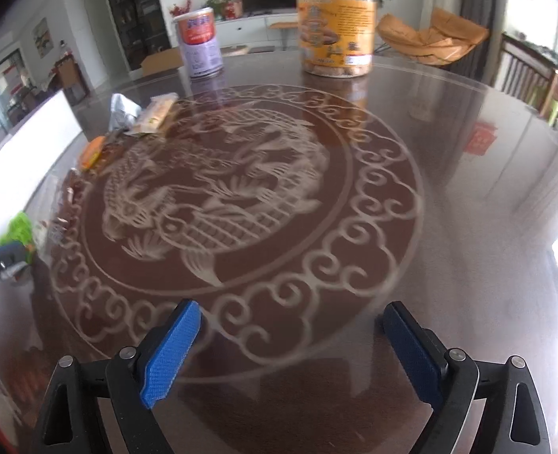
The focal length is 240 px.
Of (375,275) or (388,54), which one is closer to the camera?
(375,275)

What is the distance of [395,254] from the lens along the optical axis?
0.134 metres

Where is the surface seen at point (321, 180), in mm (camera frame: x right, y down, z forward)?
(31, -34, 173)

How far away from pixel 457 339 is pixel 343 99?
0.259 m

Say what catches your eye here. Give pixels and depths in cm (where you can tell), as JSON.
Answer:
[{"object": "tin", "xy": [201, 43], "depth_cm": 29.4}, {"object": "green packet", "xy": [20, 226]}, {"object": "jar", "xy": [338, 26], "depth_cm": 22.3}]

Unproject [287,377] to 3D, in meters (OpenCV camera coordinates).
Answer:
(0.003, 0.072, 0.102)

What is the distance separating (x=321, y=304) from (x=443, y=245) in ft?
0.298

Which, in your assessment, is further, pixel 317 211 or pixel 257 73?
pixel 257 73

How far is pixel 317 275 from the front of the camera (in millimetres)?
132

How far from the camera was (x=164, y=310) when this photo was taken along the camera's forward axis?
0.127 meters

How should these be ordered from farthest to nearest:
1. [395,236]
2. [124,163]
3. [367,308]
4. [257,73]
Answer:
[257,73] > [124,163] > [395,236] > [367,308]

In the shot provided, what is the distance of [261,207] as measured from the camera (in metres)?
0.164

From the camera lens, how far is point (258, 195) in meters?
0.170

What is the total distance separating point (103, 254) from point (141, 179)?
0.259ft

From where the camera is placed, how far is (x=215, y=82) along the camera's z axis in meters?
0.321

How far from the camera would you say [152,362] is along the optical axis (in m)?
0.066

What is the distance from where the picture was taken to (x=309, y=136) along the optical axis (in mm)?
208

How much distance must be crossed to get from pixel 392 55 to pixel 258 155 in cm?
211.6
